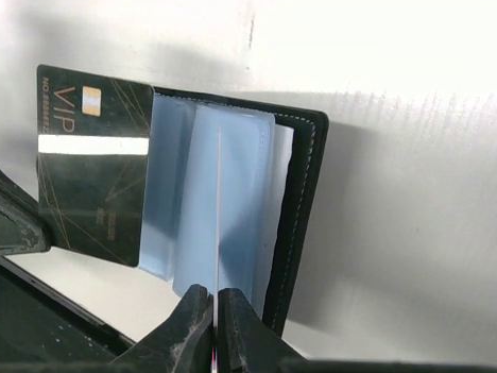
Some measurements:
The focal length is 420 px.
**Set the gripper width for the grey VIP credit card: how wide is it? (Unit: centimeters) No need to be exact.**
5 cm

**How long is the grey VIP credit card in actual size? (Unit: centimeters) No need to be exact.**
8 cm

